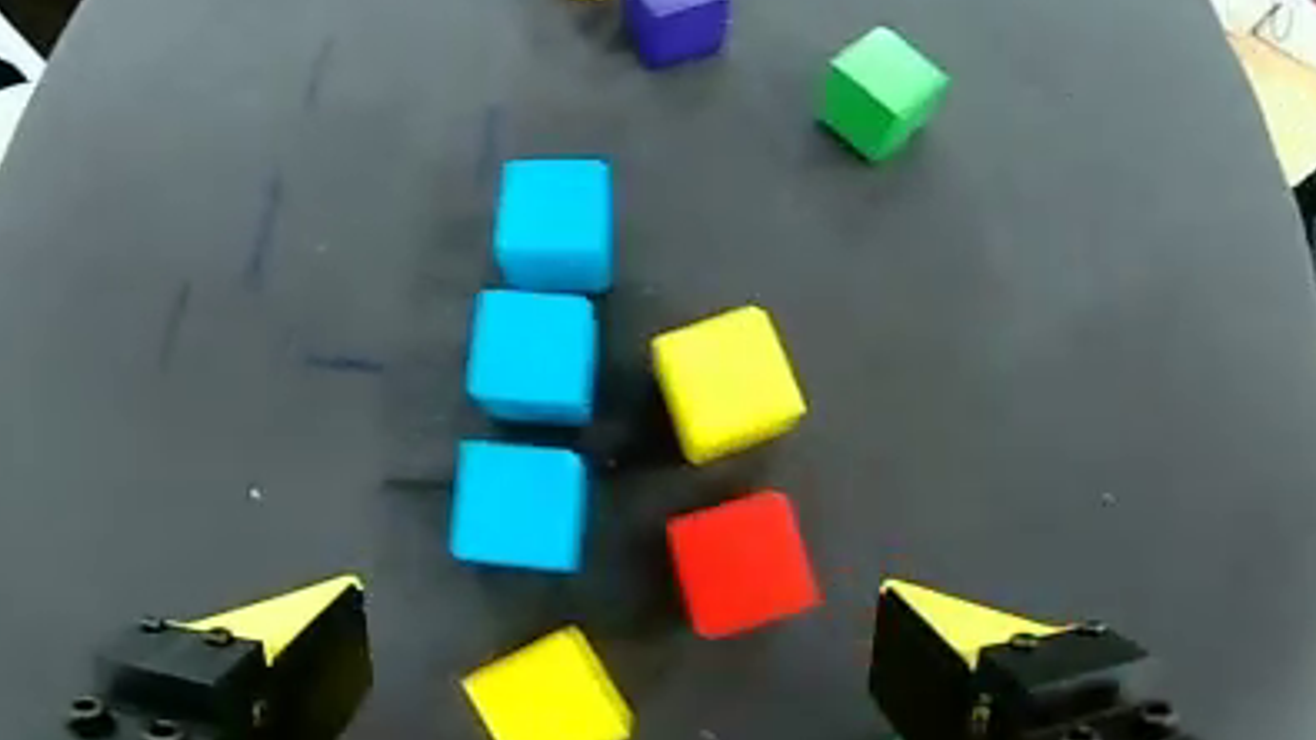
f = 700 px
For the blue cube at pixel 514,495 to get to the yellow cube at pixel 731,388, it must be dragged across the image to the right.
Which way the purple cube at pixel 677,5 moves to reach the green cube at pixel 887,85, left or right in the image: right.
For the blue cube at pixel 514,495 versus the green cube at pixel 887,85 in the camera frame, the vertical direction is down.
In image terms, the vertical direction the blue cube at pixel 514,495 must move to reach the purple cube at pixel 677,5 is up.
